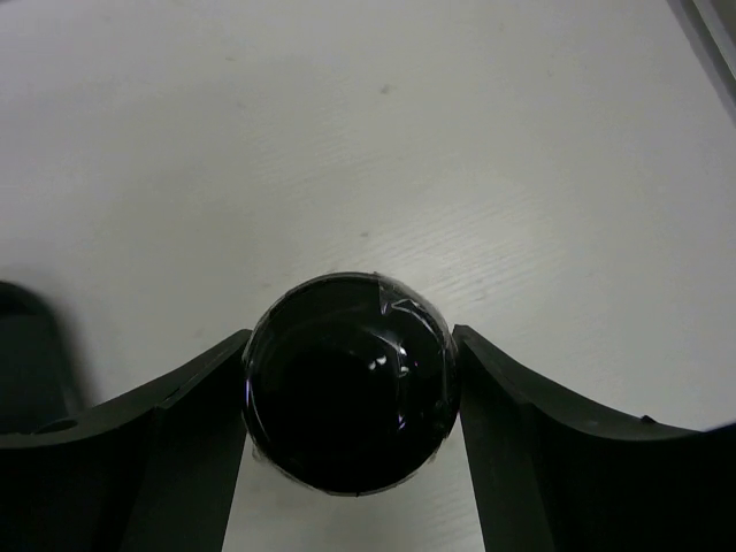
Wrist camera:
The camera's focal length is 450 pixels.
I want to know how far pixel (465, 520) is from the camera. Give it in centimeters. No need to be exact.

23 centimeters

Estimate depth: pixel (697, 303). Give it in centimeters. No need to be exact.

25 centimeters

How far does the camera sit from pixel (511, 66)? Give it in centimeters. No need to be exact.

27 centimeters

